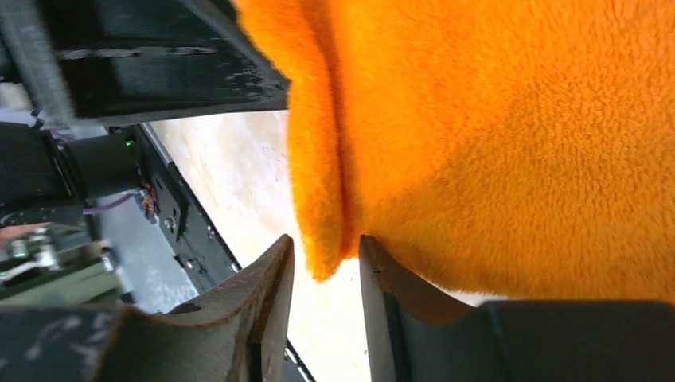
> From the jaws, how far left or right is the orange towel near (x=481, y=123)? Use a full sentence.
Relative to the jaws, the side-to-side position of the orange towel near (x=481, y=123) is 0.046 m to the right.
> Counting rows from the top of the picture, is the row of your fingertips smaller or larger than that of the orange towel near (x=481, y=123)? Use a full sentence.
The row number is larger for the fingertips.
